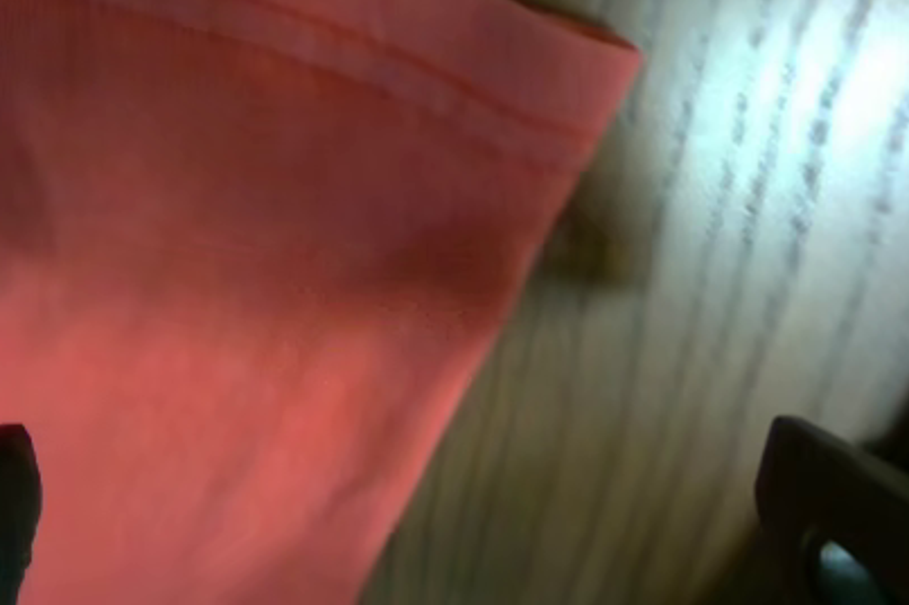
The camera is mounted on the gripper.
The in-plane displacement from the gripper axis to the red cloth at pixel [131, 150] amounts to 4.0 centimeters to the left and 3.3 centimeters up.
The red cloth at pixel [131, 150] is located 6.2 centimeters from the end effector's fingertips.
